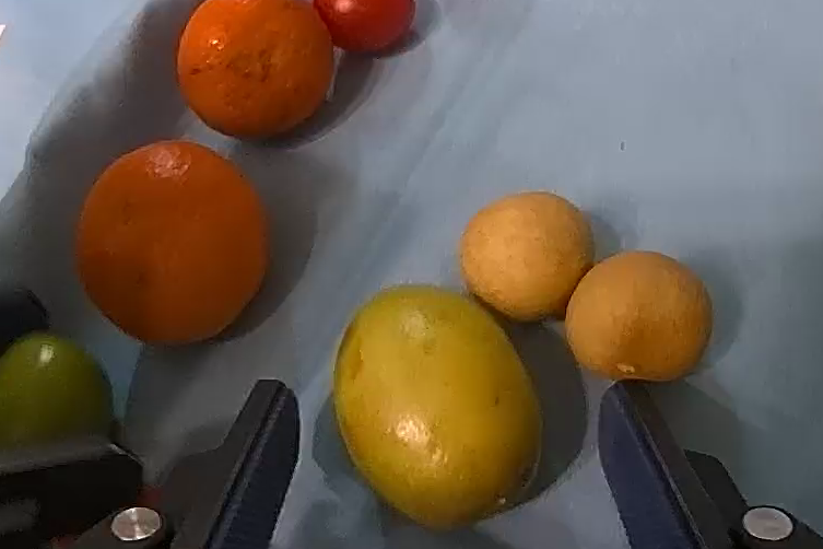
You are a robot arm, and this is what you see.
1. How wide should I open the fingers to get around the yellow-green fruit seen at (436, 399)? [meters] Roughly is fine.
0.03 m
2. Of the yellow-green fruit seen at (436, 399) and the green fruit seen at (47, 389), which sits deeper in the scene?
the green fruit
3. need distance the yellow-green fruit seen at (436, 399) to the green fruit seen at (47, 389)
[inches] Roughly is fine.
3 in
